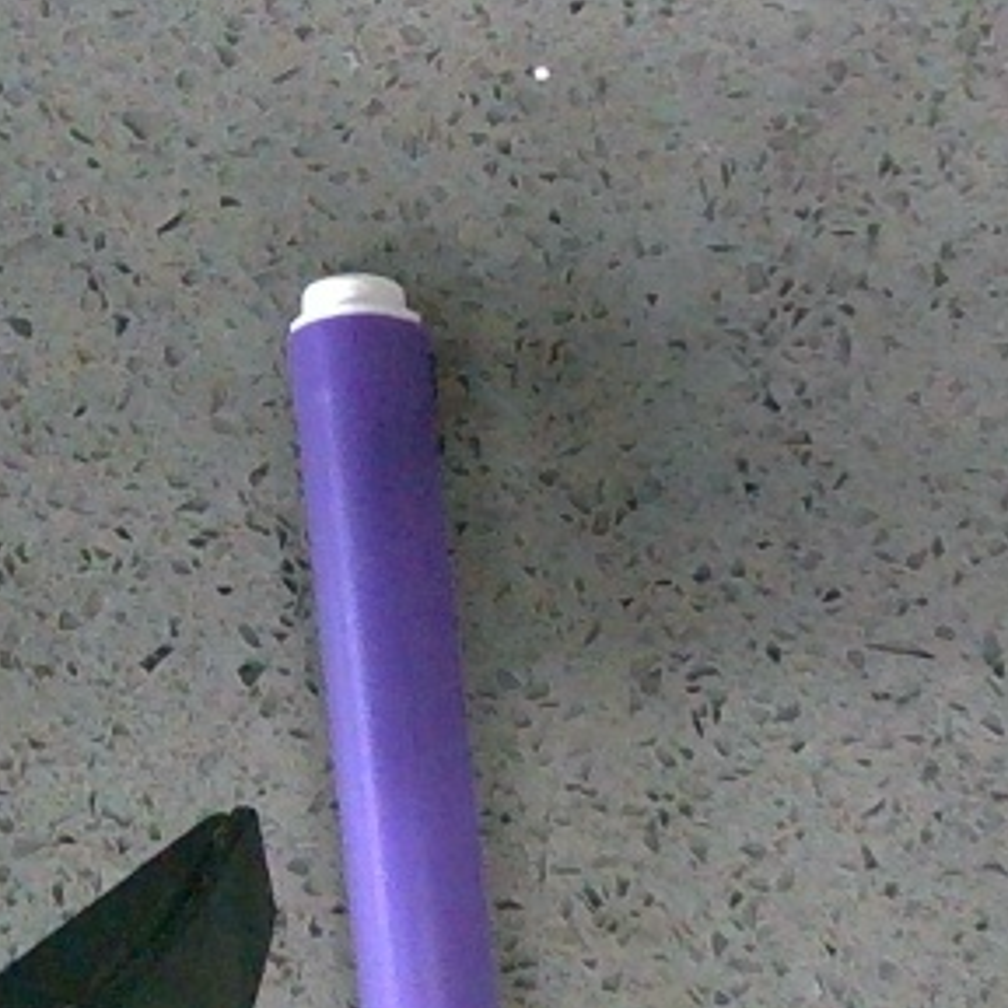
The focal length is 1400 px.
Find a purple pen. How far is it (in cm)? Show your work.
Location: (404, 771)
Opposite edges: (344, 845), (476, 831)
Size in pixels = √((476 - 344)² + (845 - 831)²) = 133 px
True size ≈ 1.4 cm
Distance = focal length · true size / size in pixels = 1400 · 1.4 / 133 = 14.7 cm
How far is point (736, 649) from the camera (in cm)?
16.8
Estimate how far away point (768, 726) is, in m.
0.168
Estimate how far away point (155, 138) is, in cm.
16.9
